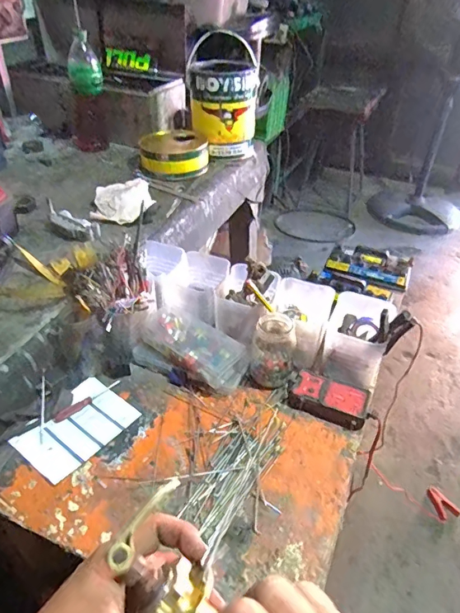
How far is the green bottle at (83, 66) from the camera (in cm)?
108.5
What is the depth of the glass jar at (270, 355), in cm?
66.0
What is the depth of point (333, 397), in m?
0.63
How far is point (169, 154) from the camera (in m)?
1.07
